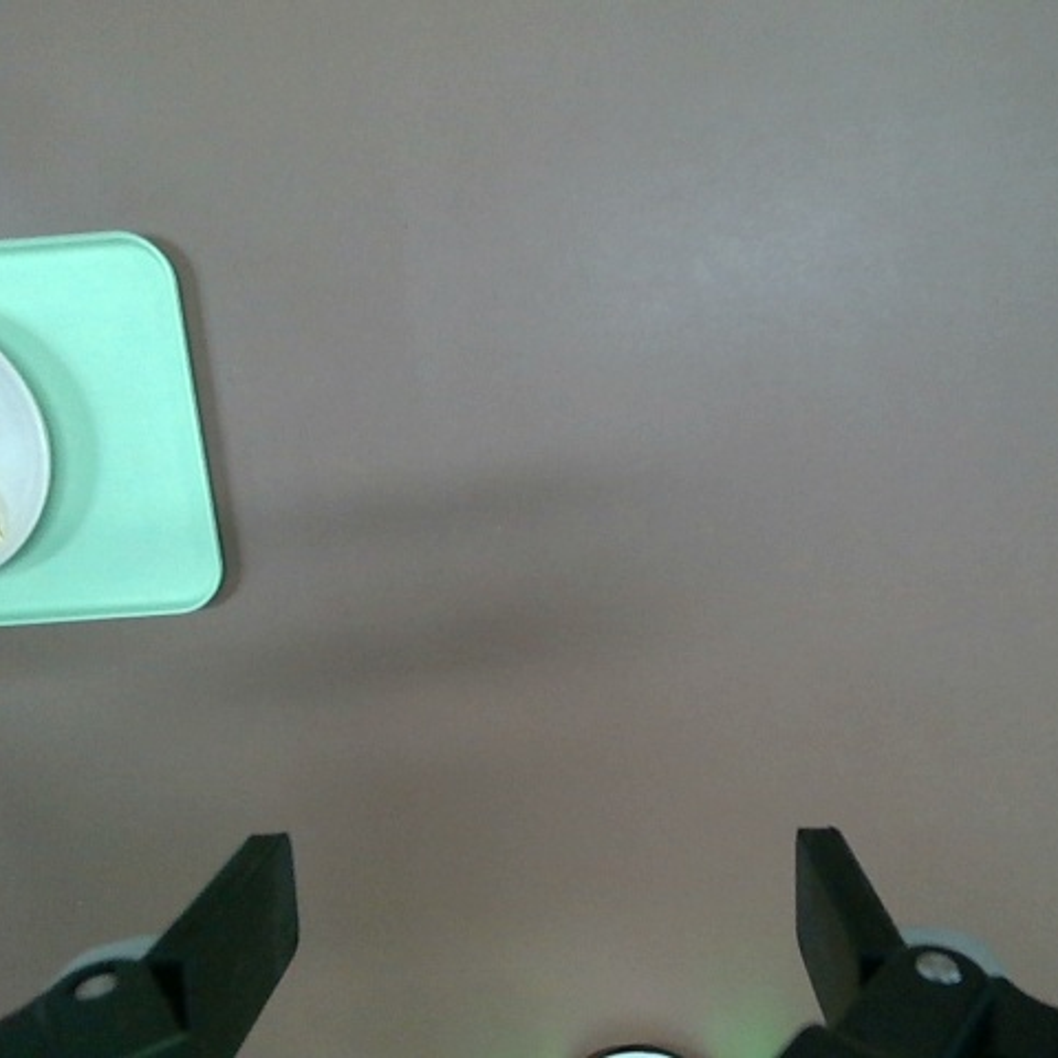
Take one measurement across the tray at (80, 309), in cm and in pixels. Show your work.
True size: about 27.1 cm
Edge pixels: (33, 239), (59, 620)
Size in the image = sqrt((59 - 33)^2 + (620 - 239)^2) = 382 px
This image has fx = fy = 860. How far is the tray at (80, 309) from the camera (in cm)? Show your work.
Distance from the camera = focal length * true size / size in the image = 860 * 27.1 / 382 = 61.0 cm
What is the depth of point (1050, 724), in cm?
63.3
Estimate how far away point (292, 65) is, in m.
0.55
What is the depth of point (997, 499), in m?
0.60
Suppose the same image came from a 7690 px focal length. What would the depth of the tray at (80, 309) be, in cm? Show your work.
Distance from the camera = focal length * true size / size in the image = 7690 * 27.1 / 382 = 545.5 cm
